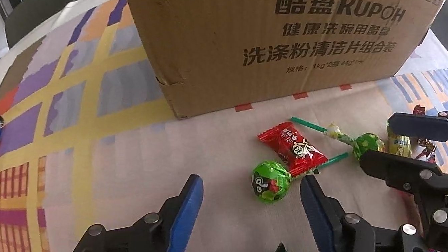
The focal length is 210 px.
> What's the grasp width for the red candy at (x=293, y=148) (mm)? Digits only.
22
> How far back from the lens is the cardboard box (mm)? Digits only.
81
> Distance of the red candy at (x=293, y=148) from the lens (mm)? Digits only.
131
